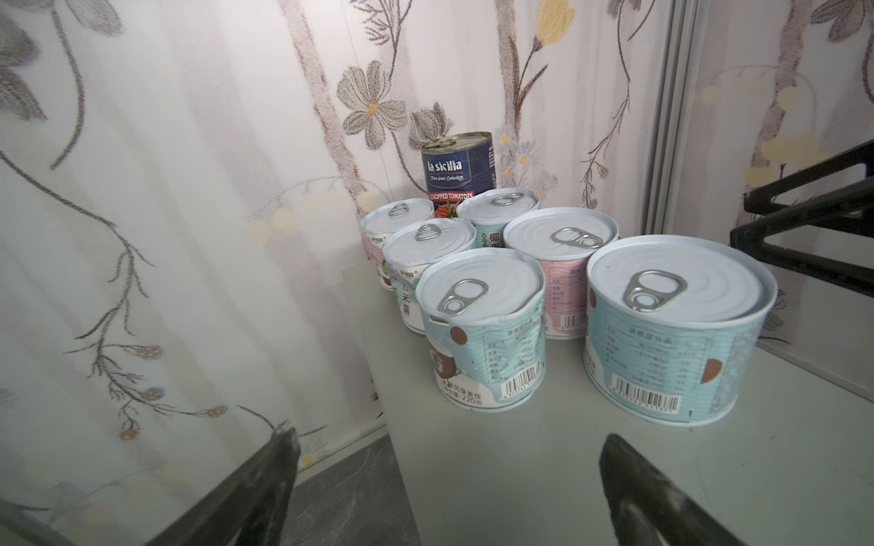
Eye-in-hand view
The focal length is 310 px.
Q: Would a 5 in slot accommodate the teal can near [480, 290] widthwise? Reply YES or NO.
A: YES
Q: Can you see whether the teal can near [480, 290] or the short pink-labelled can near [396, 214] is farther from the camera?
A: the short pink-labelled can
